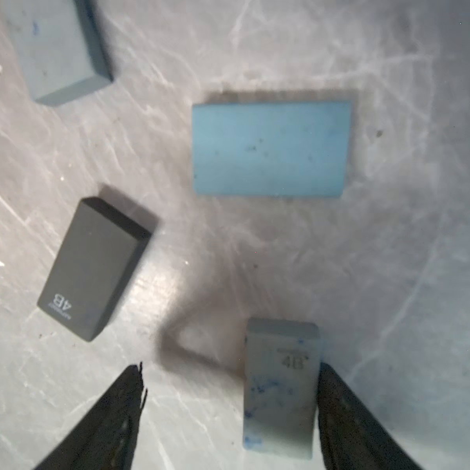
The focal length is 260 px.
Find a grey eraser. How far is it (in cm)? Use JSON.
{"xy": [280, 386], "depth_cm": 8.9}
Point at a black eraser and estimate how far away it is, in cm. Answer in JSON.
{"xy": [94, 269], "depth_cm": 9.2}
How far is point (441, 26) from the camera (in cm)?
7.2
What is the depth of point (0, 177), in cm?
10.2
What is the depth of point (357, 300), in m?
0.089
